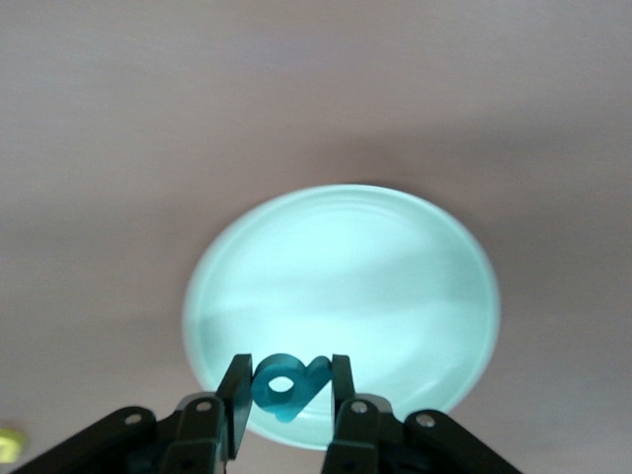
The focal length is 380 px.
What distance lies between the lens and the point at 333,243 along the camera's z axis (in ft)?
0.817

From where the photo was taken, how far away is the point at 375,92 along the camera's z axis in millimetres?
223

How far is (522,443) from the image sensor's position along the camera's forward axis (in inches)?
12.50

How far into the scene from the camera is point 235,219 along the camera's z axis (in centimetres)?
24.5

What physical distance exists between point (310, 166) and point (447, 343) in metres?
0.156

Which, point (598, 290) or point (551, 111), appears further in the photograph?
point (598, 290)

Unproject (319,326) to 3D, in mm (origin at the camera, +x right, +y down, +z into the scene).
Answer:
(1, 62, 270)

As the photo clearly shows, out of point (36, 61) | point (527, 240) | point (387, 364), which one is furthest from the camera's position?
point (387, 364)

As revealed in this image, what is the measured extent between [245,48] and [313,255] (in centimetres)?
12.9

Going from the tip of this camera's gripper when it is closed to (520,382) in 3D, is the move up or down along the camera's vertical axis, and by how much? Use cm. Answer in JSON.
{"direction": "down", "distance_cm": 5.3}

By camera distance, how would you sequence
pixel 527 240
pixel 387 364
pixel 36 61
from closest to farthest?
pixel 36 61 → pixel 527 240 → pixel 387 364

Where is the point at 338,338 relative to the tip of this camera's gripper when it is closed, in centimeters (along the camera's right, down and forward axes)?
(2.5, 1.1, 10.9)

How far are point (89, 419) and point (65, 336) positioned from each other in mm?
75

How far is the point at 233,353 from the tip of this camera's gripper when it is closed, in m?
0.116

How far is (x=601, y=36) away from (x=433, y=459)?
248mm

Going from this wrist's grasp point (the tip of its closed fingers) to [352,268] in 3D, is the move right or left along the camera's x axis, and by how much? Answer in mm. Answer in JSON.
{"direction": "right", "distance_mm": 33}

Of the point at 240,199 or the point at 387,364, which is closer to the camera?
the point at 240,199

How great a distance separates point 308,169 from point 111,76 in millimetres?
124

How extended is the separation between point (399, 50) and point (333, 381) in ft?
0.596

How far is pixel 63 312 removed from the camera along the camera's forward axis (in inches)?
10.35

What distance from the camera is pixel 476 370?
26.0 centimetres

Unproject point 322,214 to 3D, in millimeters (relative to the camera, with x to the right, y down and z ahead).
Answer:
(3, -15, 240)

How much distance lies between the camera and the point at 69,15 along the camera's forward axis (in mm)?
204

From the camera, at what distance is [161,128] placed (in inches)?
8.86

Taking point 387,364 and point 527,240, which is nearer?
point 527,240

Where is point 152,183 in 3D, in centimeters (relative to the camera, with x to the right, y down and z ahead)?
(-10.3, -3.4, 23.6)

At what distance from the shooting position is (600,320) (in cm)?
27.9
